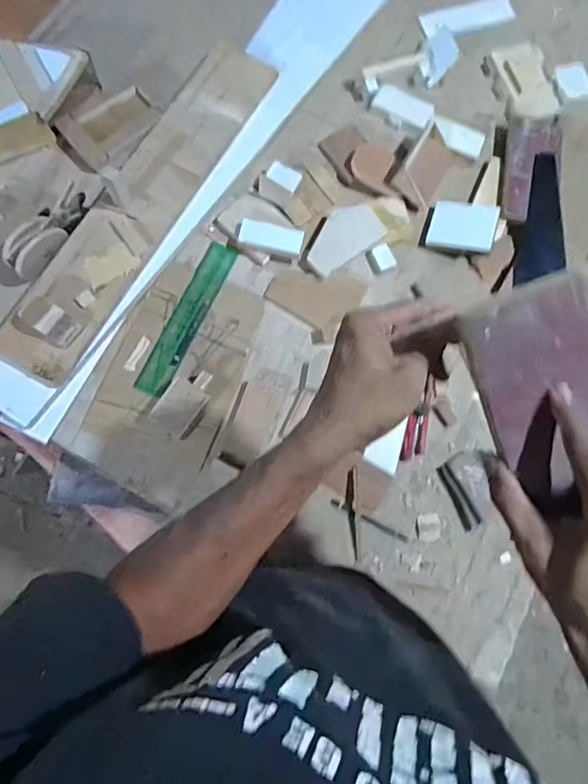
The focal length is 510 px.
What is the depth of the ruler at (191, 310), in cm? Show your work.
Endpoints: (227, 244), (146, 395)
Real size ≈ 25.6 cm
Size in pixels = √((227 - 146)² + (395 - 244)²) = 171 px
Distance = focal length × real size / size in pixels = 510 × 25.6 / 171 = 76.4 cm
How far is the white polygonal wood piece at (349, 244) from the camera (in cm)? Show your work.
Endpoints: (304, 264), (378, 216)
Real size ≈ 13.9 cm
Size in pixels = √((378 - 304)² + (264 - 216)²) = 88 px
Distance = focal length × real size / size in pixels = 510 × 13.9 / 88 = 80.6 cm
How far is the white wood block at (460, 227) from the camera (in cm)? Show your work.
Endpoints: (424, 227), (498, 227)
Real size ≈ 11.8 cm
Size in pixels = 498 - 424 = 74 px
Distance = focal length × real size / size in pixels = 510 × 11.8 / 74 = 81.3 cm
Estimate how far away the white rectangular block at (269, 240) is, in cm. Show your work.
Endpoints: (235, 231), (302, 247)
Real size ≈ 10.4 cm
Size in pixels = √((302 - 235)² + (247 - 231)²) = 69 px
Distance = focal length × real size / size in pixels = 510 × 10.4 / 69 = 76.9 cm
